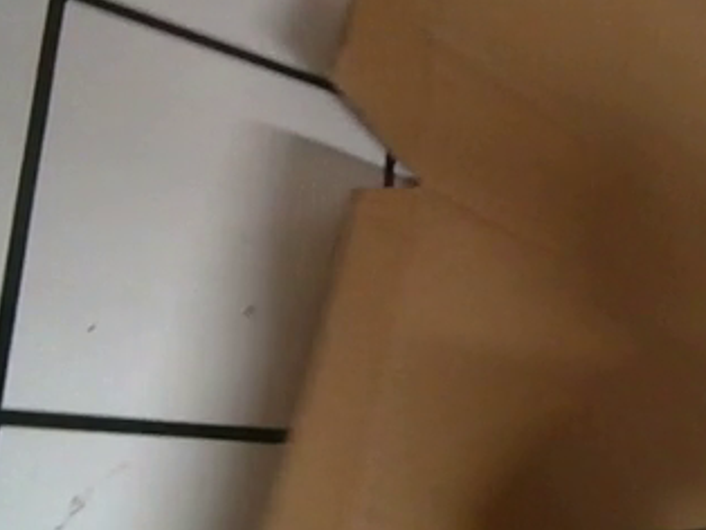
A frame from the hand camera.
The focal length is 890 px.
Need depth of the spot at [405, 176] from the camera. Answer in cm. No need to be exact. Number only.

27

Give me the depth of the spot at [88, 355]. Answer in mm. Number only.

209

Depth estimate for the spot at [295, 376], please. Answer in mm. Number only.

239

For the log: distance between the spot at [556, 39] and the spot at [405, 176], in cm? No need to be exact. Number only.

9

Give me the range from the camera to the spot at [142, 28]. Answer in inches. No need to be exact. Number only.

9

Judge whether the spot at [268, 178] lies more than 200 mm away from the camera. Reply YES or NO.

YES

